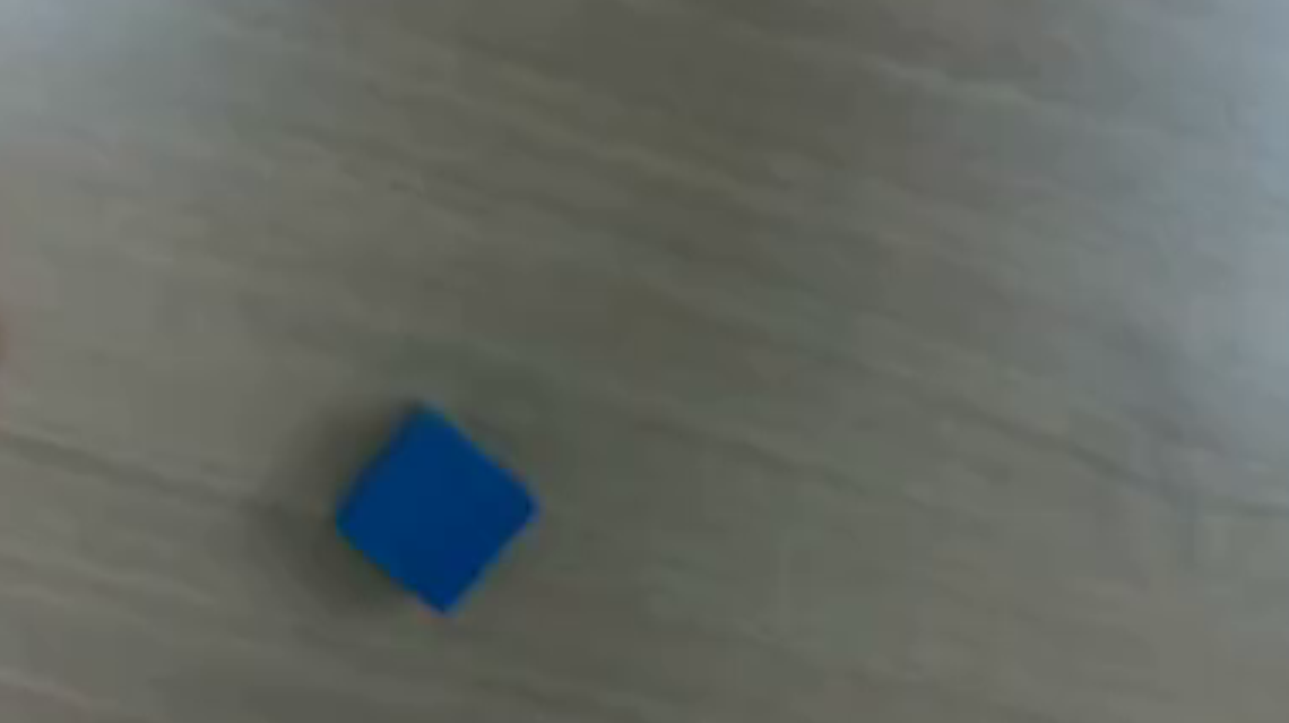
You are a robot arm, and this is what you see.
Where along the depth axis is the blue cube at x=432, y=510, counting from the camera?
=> ~344 mm
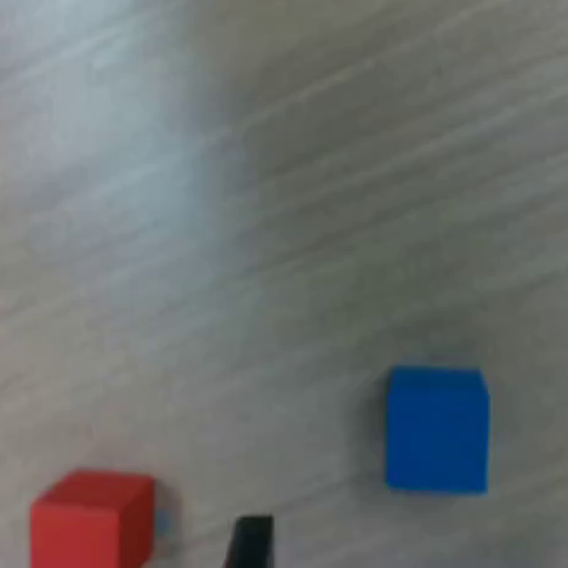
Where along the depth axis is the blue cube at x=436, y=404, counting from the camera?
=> ~184 mm
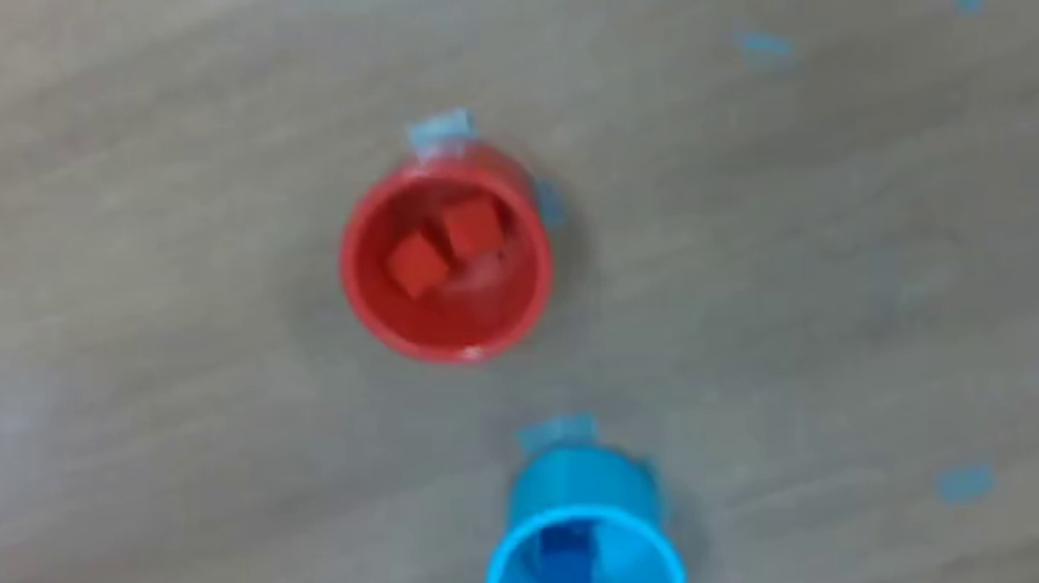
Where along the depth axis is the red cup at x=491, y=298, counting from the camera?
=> ~569 mm
